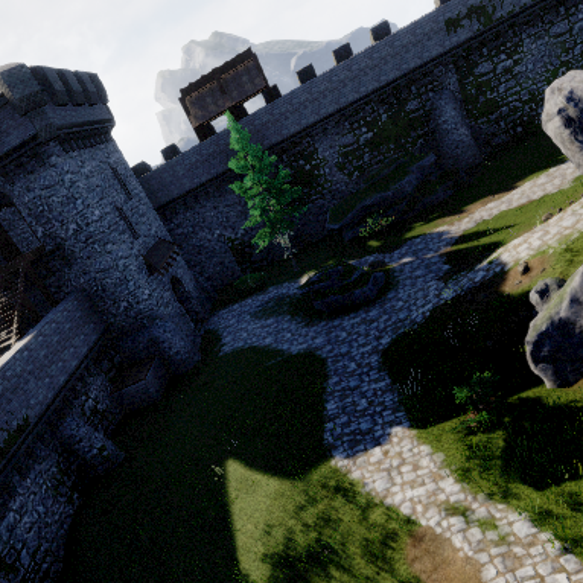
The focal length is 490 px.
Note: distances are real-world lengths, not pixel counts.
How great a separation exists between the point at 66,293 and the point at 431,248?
20.6 meters

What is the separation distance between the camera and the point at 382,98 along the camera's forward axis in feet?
125

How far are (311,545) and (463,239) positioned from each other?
62.2ft

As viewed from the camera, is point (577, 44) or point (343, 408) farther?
point (577, 44)

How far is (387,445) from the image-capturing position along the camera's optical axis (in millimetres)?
14870

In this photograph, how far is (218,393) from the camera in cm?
2305

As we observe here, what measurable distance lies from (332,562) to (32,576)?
11242 millimetres

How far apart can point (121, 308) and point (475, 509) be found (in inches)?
872

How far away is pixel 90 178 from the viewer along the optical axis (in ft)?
89.6

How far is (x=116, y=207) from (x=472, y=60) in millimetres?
26456

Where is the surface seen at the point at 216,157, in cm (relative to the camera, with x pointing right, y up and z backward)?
(-585, 984, -3855)

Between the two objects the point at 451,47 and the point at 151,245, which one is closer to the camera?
the point at 151,245

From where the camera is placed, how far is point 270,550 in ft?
44.9

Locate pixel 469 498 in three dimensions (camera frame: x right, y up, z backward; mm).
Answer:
(4418, -5208, -11939)

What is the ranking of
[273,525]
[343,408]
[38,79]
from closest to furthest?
[273,525], [343,408], [38,79]

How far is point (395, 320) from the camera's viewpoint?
21.0 meters

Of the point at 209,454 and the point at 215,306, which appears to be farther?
the point at 215,306

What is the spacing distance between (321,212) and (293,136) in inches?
240

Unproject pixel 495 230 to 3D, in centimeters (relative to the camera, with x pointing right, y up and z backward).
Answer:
(1008, 281, -2622)

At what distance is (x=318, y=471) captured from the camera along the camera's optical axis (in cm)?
1519

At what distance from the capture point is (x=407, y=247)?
29.4 m

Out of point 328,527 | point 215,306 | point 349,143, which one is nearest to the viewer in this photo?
point 328,527

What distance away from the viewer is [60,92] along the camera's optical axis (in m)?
26.2
